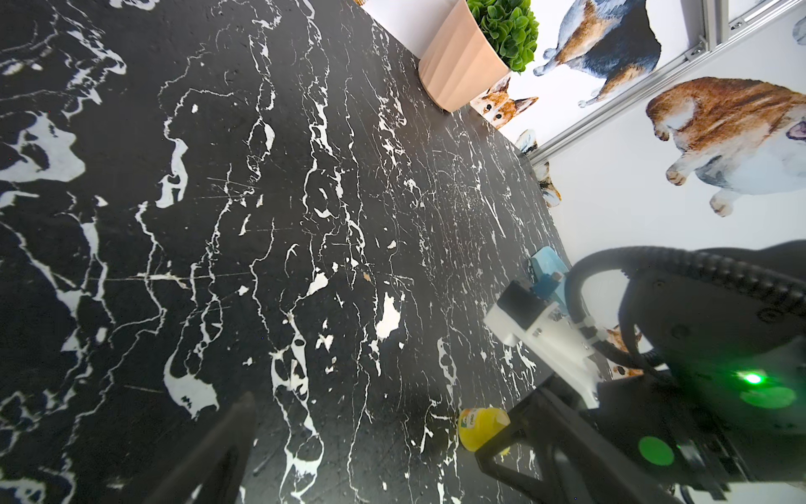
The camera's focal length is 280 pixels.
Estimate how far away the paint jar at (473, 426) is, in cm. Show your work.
Real size ≈ 4.3 cm
Edge pixels: (459, 438), (497, 408)
Apparent size = √((497 - 459)² + (438 - 408)²) = 48 px
Distance from the camera = focal length × real size / apparent size = 280 × 4.3 / 48 = 25.1 cm
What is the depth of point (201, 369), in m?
0.154
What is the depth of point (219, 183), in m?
0.200
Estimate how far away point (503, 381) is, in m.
0.333
